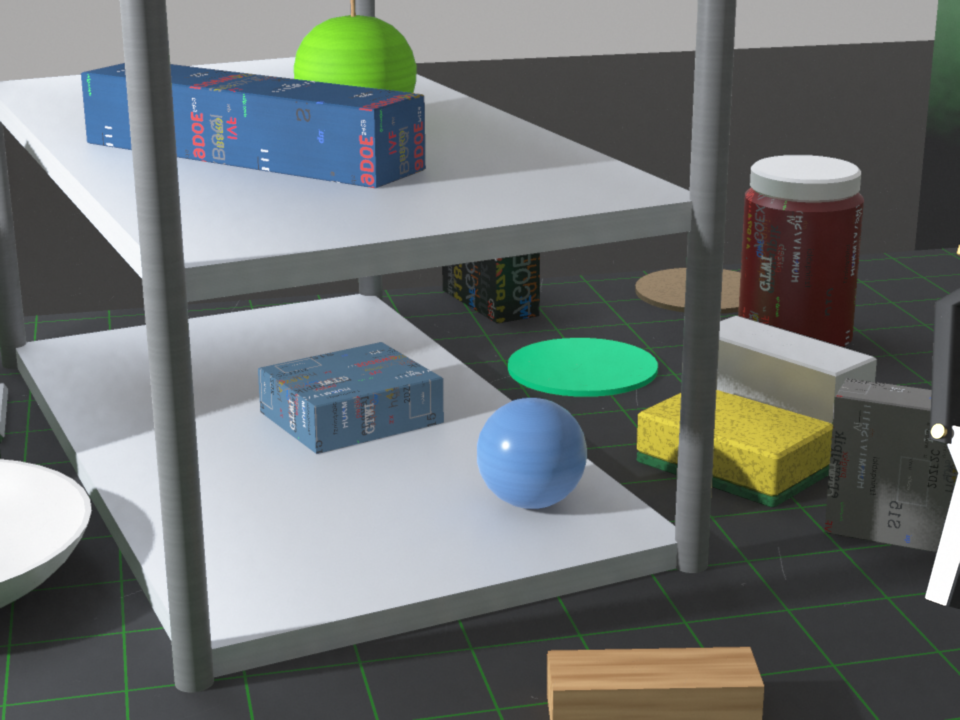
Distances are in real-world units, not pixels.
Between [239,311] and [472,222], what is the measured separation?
50.2cm

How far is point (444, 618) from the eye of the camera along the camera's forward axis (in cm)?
75.4

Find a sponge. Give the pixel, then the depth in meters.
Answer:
[745, 447], 0.870 meters

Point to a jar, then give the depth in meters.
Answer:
(802, 246), 1.049 meters

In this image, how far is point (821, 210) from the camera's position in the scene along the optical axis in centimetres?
104.1

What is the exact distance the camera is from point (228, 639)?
2.343 feet

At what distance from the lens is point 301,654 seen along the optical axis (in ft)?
2.385

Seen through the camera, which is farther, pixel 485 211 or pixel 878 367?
pixel 878 367

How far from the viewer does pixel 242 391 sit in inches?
39.04

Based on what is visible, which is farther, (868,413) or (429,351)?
(429,351)

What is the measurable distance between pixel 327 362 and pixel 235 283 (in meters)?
0.300

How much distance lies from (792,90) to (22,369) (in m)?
4.258

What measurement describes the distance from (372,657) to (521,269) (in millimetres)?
469

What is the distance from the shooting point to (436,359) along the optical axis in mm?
1042

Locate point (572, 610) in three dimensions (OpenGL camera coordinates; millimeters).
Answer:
(44, -118, -766)

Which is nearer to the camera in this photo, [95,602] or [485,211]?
[485,211]

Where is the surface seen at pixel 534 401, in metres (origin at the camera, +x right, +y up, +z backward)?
(0.028, -0.021, -0.823)

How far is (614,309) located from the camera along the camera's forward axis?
1.179m

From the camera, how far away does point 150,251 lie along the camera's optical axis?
0.631 metres
